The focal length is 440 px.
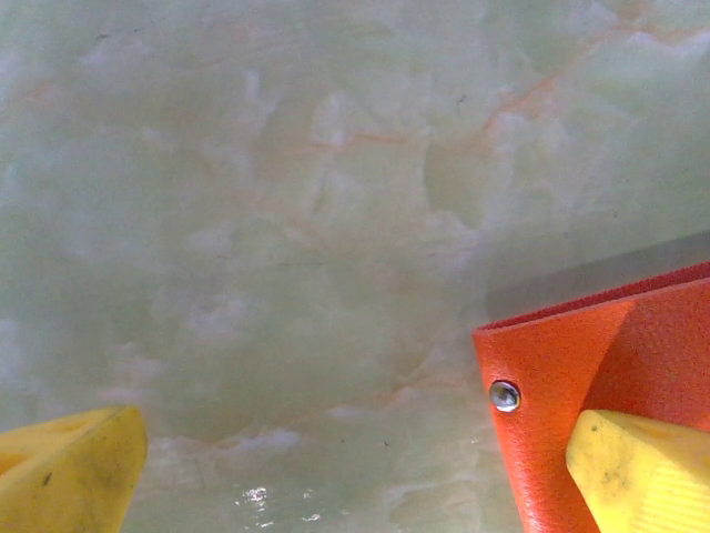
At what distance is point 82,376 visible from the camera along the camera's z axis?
101 millimetres

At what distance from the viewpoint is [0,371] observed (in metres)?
0.101

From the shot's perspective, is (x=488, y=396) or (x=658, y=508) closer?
(x=658, y=508)

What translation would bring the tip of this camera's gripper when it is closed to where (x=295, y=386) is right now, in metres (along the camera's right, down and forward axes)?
(-0.015, -0.002, 0.005)

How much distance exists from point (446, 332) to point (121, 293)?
0.248 ft

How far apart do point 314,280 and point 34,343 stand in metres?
0.067

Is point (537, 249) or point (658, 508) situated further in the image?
point (537, 249)

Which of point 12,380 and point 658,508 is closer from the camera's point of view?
point 658,508

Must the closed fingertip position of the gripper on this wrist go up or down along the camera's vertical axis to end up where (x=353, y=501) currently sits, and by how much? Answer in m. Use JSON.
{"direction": "down", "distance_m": 0.025}

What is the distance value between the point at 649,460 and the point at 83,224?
12.3 cm

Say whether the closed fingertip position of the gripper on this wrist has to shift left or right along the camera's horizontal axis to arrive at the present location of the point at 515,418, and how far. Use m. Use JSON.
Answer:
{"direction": "right", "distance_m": 0.033}

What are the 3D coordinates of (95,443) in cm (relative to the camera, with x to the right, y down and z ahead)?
(-4.7, 3.2, 7.8)

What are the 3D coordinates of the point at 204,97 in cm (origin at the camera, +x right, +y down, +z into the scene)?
(-3.5, -3.9, 10.0)

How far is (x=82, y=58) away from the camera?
0.100 meters

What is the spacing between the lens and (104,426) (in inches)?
3.15

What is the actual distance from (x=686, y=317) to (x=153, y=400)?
0.118m

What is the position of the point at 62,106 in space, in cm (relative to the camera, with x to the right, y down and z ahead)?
(-6.8, -3.7, 10.0)

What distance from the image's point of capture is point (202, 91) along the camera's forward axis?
0.100m

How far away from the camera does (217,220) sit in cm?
10.0

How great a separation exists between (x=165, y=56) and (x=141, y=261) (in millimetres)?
48

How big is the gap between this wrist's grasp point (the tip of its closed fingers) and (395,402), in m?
0.010

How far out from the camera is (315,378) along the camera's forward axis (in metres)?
0.100

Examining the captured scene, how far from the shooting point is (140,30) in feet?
0.326

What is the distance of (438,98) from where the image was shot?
9.9 cm

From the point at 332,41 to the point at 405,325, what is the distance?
0.220 feet
